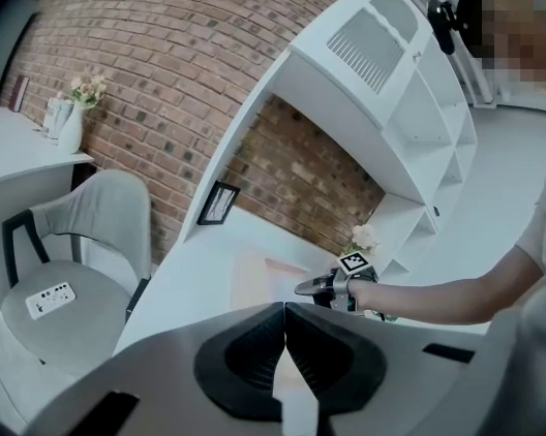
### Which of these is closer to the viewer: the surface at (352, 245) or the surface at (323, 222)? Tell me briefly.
The surface at (352, 245), I think.

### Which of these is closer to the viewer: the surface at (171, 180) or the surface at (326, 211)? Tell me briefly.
The surface at (171, 180), I think.

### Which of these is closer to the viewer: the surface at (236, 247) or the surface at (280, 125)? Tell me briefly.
The surface at (236, 247), I think.

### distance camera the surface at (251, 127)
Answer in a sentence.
It's about 57.1cm away.

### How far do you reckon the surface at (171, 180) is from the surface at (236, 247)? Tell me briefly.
Estimated: 40.1cm.

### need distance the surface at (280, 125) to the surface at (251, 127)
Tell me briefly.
Approximately 11.6cm.

